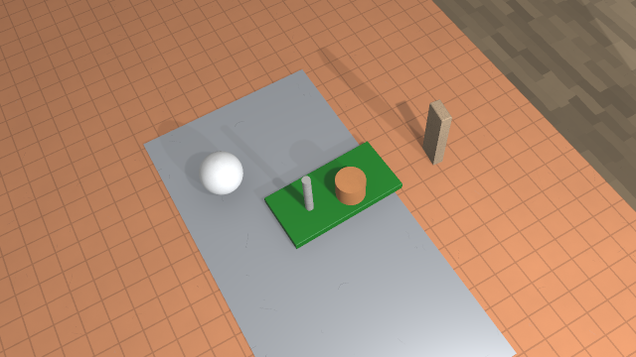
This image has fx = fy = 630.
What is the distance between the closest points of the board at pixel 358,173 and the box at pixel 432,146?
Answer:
roughly 4.5 centimeters
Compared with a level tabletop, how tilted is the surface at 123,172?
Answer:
roughly 0 degrees
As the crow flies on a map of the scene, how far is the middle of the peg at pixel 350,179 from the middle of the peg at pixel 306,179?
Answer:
roughly 4.6 centimeters
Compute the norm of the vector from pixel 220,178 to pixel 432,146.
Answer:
roughly 22.5 centimeters
